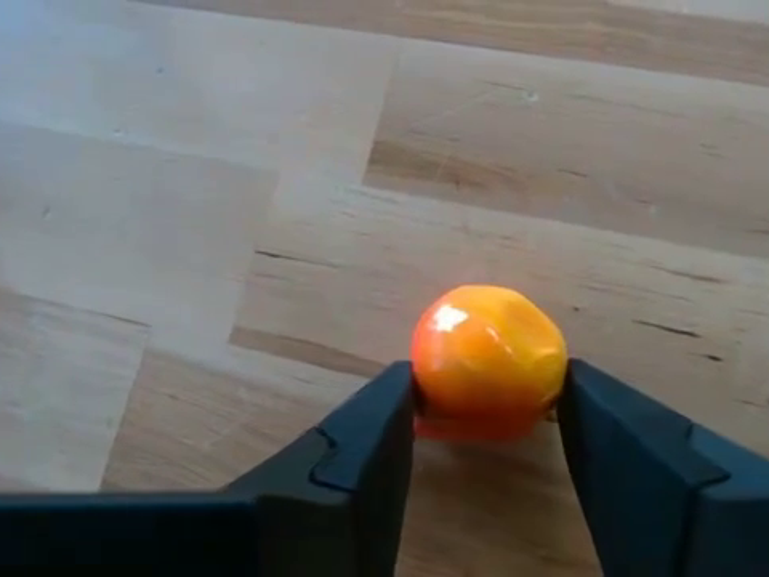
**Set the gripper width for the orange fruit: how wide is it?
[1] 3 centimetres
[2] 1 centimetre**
[1] 3 centimetres

